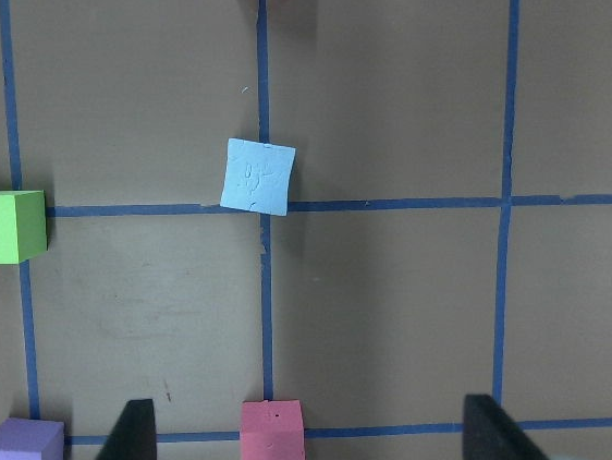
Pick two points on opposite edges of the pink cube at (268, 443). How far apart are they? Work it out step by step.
True span ≈ 5.8 cm
Edges: (241, 443), (303, 443)
Span in pixels = 303 - 241 = 62 px
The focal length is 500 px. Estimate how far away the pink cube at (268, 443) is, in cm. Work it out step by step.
Depth = focal length · true span / span in pixels = 500 · 5.8 / 62 = 46.8 cm
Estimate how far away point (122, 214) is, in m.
0.498
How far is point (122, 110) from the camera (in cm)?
48.6
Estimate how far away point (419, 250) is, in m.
0.509
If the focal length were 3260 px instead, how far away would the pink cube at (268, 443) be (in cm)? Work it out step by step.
Depth = focal length · true span / span in pixels = 3260 · 5.8 / 62 = 305.0 cm
